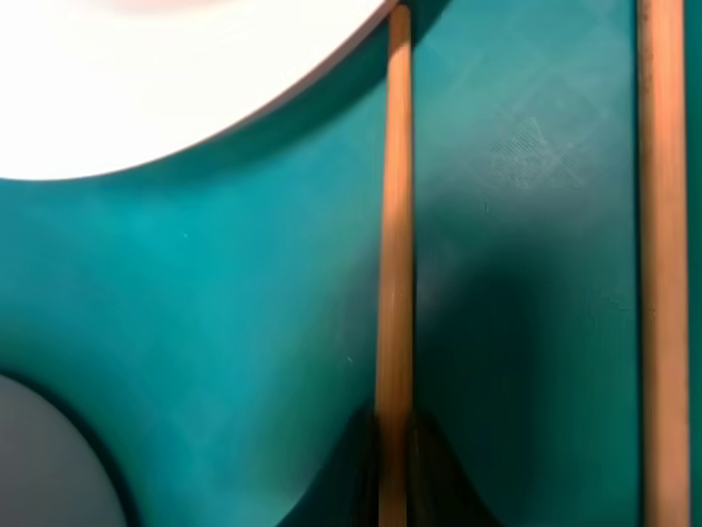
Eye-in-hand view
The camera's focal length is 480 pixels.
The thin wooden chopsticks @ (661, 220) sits 3.2 inches from the camera.
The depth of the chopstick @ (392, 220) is 3.8 inches.
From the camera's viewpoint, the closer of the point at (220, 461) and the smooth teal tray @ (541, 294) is the smooth teal tray @ (541, 294).
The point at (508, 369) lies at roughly 3.6 inches from the camera.
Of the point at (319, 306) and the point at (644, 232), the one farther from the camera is the point at (319, 306).
